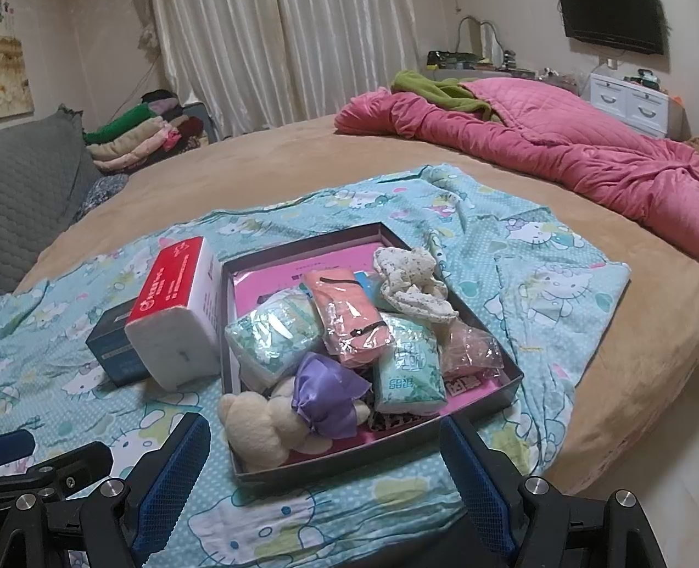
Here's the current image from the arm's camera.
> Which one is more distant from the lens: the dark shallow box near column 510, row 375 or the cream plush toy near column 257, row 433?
the dark shallow box
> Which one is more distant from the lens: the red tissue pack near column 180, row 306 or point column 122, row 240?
point column 122, row 240
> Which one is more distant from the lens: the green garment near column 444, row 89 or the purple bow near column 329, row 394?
the green garment
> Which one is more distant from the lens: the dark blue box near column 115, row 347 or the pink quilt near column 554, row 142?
the pink quilt
